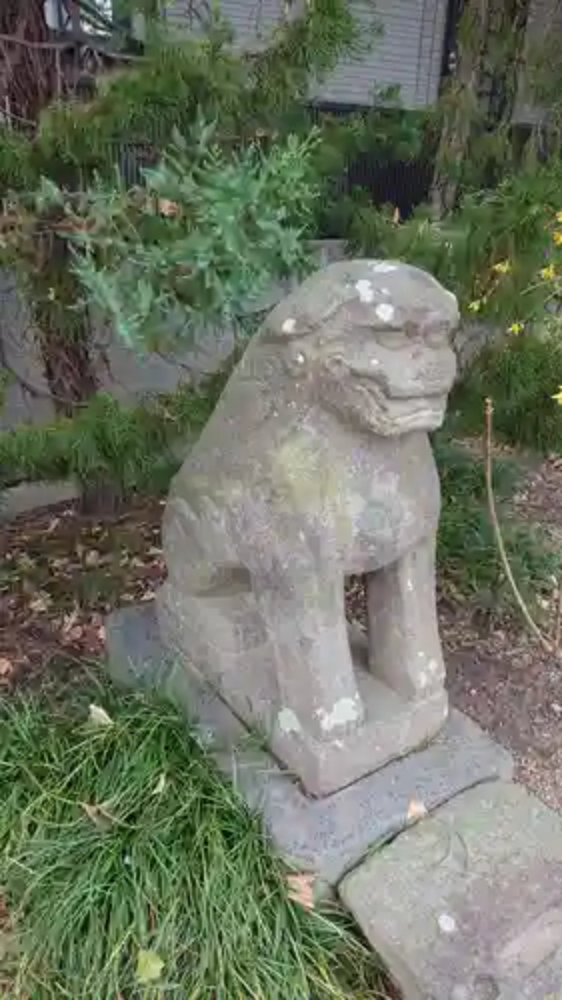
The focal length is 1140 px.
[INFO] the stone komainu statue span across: 1.2 ft
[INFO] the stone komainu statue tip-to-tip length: 2.3 ft
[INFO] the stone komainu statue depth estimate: 4.8 ft
